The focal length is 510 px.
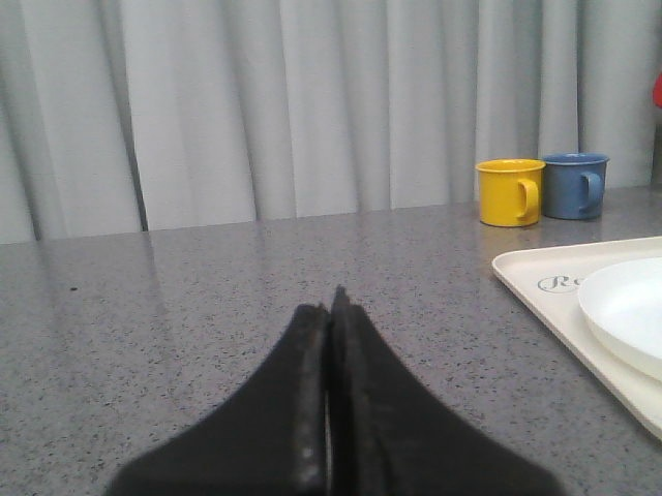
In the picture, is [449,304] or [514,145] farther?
[514,145]

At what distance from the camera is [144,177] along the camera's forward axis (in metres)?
0.684

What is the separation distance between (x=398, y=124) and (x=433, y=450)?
2.125ft

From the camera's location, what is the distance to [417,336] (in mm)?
356

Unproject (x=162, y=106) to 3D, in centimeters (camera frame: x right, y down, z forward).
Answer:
(-21.8, -15.3, 65.9)

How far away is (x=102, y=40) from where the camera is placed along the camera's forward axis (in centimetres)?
64.6

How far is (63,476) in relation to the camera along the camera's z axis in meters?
0.251

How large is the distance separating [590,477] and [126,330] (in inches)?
13.07

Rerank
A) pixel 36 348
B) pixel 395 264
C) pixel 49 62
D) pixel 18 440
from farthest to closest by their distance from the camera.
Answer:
pixel 49 62 > pixel 395 264 > pixel 36 348 > pixel 18 440

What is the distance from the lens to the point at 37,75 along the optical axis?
2.098ft

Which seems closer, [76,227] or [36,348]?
[36,348]

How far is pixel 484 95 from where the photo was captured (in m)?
0.680

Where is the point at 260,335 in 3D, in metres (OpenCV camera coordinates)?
(-0.053, 0.082, 0.378)

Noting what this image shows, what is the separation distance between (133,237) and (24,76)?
0.243 metres

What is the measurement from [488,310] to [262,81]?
43.8 cm

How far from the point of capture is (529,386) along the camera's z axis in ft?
0.944

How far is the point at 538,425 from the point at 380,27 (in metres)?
0.541

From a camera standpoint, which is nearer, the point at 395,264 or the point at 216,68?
the point at 395,264

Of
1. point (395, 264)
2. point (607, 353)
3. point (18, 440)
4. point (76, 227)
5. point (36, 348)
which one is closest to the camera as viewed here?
point (18, 440)

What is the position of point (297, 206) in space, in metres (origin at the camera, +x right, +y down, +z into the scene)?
(-0.048, -0.027, 0.710)

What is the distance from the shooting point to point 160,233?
0.703m

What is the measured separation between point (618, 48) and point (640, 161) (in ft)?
0.527

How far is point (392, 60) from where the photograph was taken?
664 millimetres
